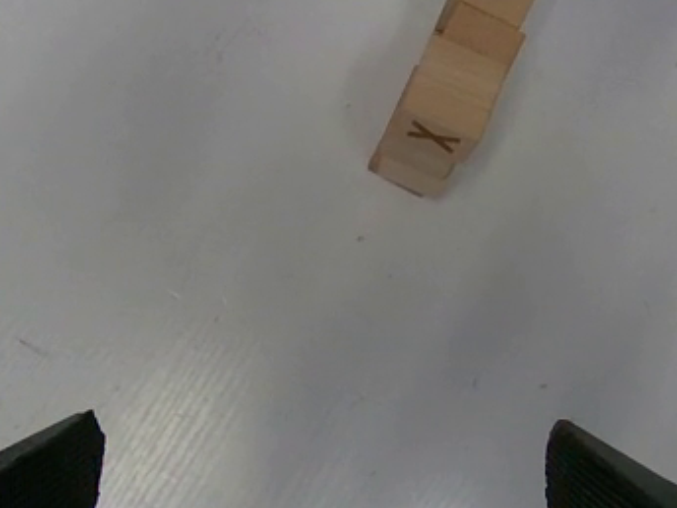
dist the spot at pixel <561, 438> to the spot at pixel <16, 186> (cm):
30.9
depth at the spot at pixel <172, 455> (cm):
35.0
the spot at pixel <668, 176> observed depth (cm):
38.5
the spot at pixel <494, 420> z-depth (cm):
36.1
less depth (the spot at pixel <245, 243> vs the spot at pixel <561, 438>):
spot at pixel <561, 438>
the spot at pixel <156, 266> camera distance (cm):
36.5
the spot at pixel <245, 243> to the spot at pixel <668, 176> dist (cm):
21.1
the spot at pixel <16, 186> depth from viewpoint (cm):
36.8
